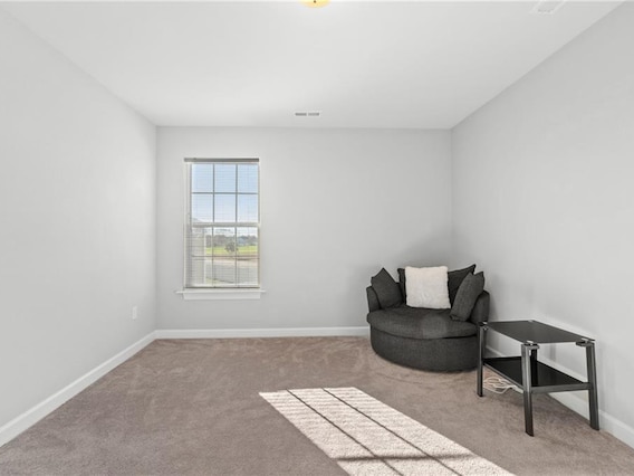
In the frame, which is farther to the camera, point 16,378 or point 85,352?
point 85,352

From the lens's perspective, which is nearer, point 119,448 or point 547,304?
point 119,448

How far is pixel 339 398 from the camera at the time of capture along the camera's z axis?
8.94 feet

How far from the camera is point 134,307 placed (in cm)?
378

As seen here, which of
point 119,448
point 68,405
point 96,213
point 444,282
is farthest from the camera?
point 444,282

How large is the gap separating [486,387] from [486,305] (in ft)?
2.51

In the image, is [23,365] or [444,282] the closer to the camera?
[23,365]

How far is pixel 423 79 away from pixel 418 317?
7.08 feet

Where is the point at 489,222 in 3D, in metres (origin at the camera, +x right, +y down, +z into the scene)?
(1.75, -0.15, 3.64)

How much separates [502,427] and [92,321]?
10.5 ft

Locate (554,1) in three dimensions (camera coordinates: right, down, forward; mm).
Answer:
(1365, -1359, 2071)

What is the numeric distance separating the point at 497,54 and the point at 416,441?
2.74 meters

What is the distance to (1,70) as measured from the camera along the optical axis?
211 centimetres

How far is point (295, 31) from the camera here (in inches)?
93.2

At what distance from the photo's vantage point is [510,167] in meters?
3.26

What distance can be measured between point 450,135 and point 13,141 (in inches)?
170

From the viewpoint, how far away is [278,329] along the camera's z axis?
14.5 feet

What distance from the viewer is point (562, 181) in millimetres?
2630

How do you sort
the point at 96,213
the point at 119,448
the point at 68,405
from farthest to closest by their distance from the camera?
the point at 96,213 → the point at 68,405 → the point at 119,448

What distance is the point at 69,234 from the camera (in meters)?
2.72

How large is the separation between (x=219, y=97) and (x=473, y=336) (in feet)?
10.8

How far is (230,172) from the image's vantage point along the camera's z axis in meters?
4.45

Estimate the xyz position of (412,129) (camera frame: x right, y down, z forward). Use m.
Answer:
(1.20, -1.37, 4.51)
